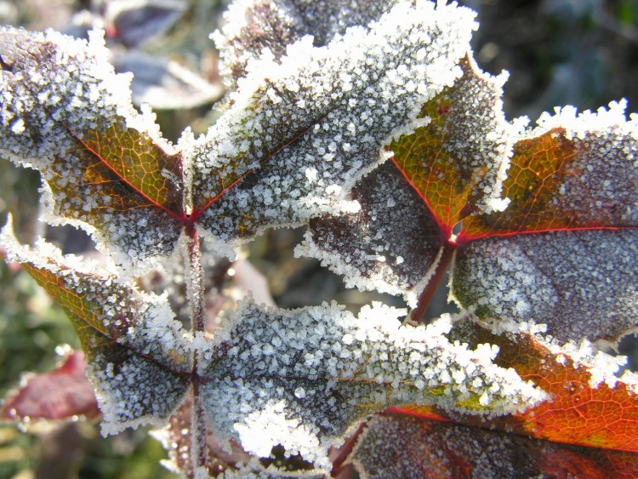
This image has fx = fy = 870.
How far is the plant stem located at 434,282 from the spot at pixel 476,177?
about 1.8 cm
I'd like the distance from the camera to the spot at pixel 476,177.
about 11.3 cm
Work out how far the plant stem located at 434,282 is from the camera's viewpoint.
about 12.4 cm
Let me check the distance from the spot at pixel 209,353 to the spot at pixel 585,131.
about 5.7 cm
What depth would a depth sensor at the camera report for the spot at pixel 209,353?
about 11.2 cm
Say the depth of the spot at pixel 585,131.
about 11.3 cm
